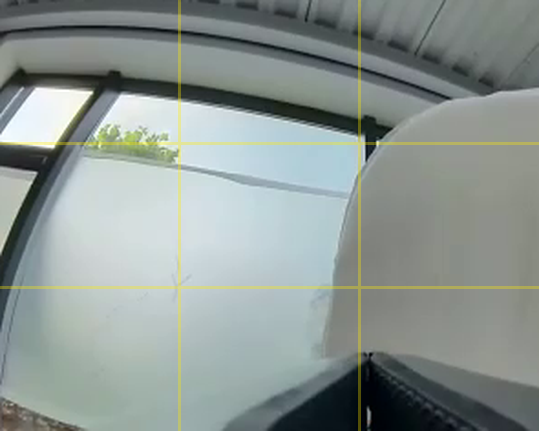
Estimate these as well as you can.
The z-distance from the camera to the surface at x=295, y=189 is 1.42 m.
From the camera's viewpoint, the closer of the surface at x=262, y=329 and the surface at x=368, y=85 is the surface at x=262, y=329.
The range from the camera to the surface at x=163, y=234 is 1.28 m.
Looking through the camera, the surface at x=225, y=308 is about 1.15 m away.
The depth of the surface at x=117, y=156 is 1.47 m.
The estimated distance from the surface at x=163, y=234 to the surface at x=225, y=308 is 0.43 m.
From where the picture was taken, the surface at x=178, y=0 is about 1.45 m away.
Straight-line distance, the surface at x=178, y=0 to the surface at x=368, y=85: 1.24 m.
